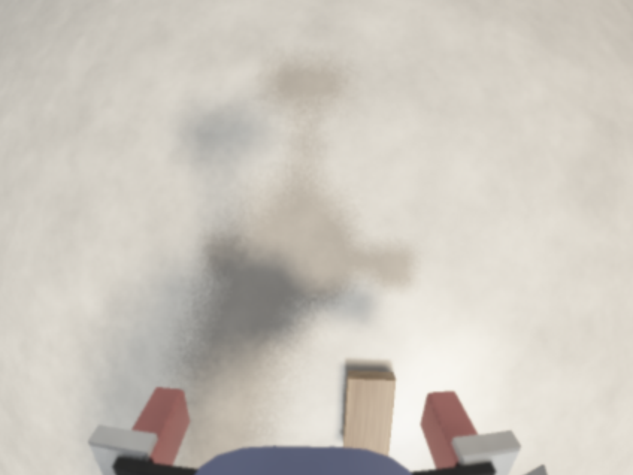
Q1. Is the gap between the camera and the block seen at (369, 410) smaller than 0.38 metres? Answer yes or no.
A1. yes

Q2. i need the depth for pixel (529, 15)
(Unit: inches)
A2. 10.9

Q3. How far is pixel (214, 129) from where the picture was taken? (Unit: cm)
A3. 29.7

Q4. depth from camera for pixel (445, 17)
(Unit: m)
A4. 0.285

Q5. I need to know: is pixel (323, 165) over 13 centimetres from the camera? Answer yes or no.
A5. yes

